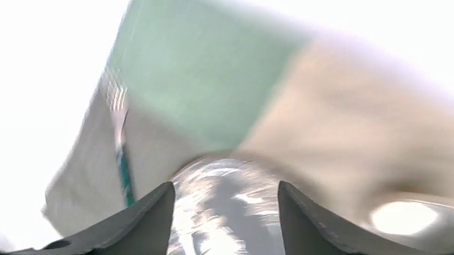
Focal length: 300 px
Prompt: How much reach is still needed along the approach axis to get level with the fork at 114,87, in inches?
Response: Approximately 9.9 in.

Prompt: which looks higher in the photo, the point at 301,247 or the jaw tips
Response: The jaw tips are higher in the photo.

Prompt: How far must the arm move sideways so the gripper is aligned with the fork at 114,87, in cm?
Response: It comes to 15.8 cm to the left.

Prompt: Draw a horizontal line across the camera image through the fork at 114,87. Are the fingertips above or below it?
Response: In the camera image, the fingertips are below the fork at 114,87.

